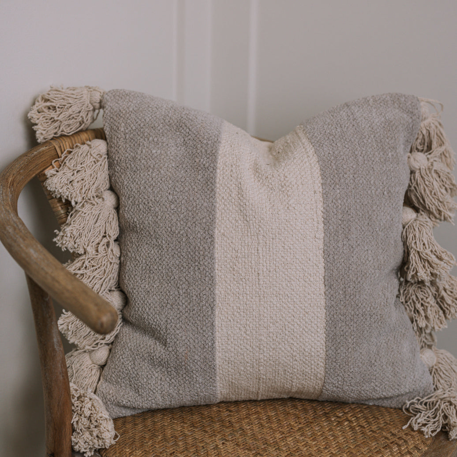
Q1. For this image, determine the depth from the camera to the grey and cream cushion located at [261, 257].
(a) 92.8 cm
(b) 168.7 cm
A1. a

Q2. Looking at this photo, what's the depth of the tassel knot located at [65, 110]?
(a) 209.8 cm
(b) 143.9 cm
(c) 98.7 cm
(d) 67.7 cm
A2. c

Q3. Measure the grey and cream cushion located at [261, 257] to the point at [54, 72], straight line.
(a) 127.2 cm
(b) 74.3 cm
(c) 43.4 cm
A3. c

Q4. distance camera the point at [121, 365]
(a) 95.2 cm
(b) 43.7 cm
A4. a

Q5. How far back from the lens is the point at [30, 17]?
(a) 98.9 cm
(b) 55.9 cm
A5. a

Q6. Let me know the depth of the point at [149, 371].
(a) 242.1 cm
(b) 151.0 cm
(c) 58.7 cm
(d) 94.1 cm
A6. d

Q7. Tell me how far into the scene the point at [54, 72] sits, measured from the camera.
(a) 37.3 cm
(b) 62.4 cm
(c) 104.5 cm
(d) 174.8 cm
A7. c

